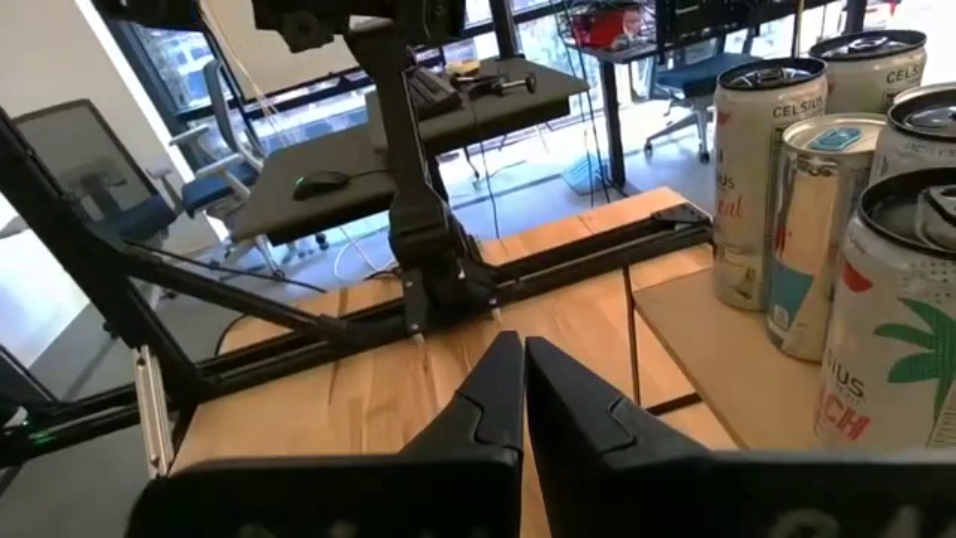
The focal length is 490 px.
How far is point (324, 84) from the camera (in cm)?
300.9
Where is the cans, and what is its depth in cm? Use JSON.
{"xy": [814, 180], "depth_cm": 23.5}
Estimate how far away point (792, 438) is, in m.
0.256
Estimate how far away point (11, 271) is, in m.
2.516
